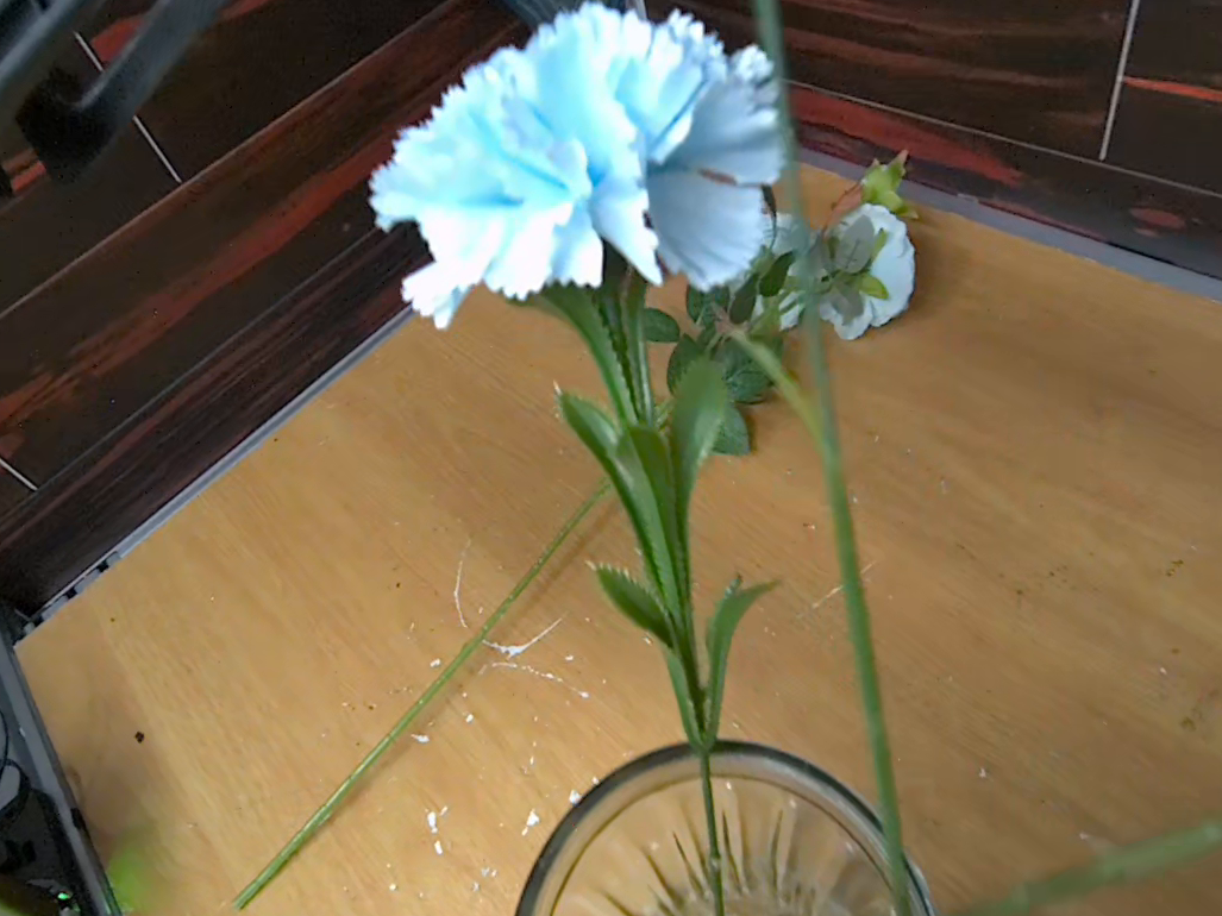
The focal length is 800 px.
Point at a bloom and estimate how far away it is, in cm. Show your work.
Location: (611, 131)
Edge pixels: (372, 187), (779, 126)
Size in the image = √((779 − 372)² + (187 − 126)²) = 412 px
Actual size ≈ 7.0 cm
Depth = focal length × actual size ÷ size in the image = 800 × 7.0 ÷ 412 = 13.6 cm
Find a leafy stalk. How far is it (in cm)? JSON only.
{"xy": [277, 874], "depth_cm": 44.9}
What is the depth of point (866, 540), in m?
0.470
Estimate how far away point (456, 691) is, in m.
0.483
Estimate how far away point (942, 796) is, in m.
0.384
